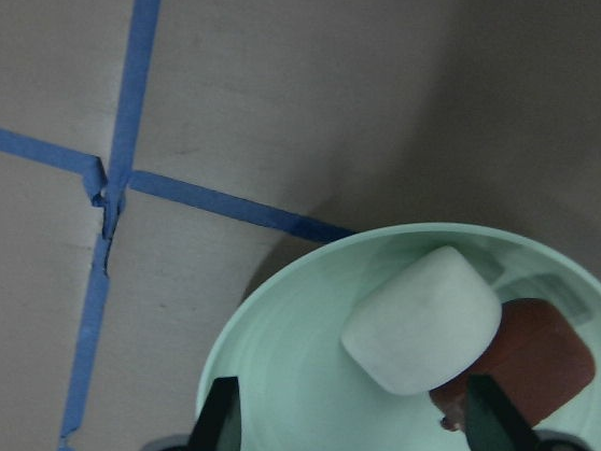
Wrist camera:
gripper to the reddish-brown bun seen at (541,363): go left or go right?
right
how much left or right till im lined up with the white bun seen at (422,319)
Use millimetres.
30 millimetres to the right
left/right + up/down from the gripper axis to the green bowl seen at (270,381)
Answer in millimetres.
33 millimetres to the left; 28 millimetres down
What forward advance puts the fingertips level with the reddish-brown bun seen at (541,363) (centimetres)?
3 centimetres
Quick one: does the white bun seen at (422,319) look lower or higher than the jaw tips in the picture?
higher
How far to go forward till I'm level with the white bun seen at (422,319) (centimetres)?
3 centimetres
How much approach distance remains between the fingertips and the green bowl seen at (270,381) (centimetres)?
8 centimetres
